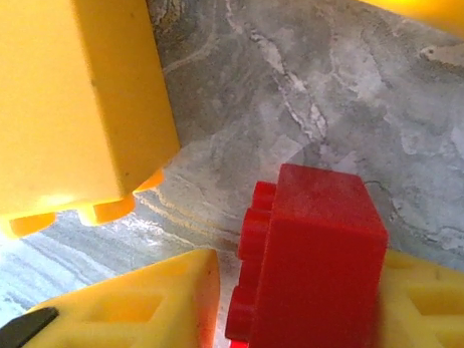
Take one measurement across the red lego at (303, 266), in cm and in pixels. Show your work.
Real size ≈ 2.7 cm
Endpoints: (239, 256), (379, 279)
Size in pixels = √((379 − 239)² + (279 − 256)²) = 142 px
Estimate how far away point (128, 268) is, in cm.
9.9
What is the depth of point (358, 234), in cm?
6.3
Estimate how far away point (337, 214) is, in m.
0.07
